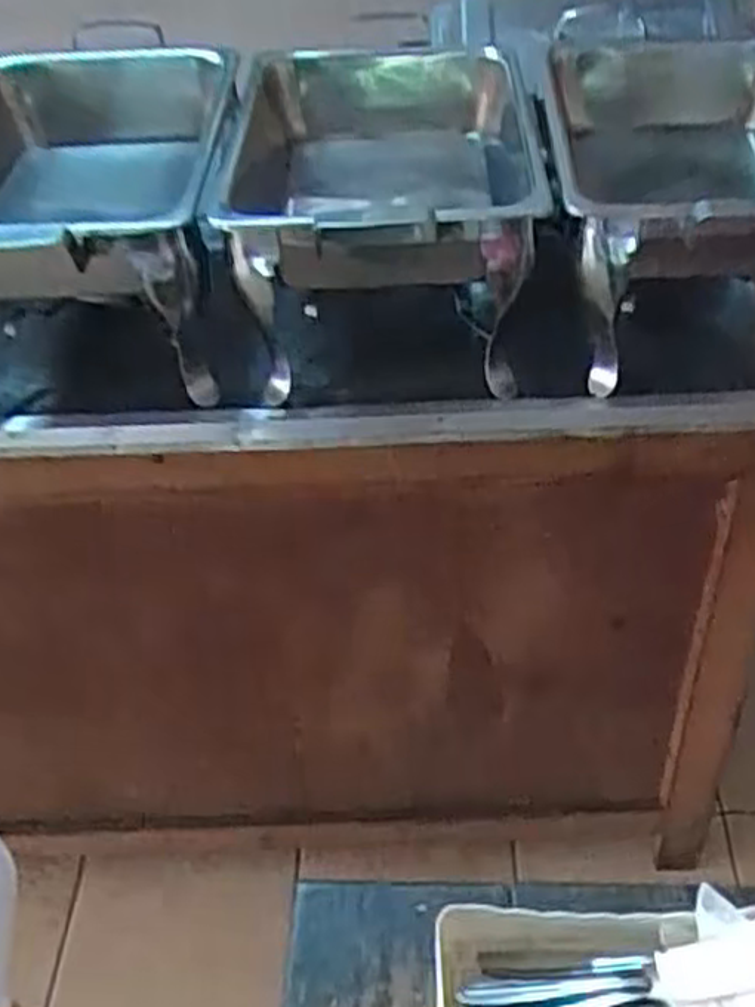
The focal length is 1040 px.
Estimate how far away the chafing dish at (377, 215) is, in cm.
101.7
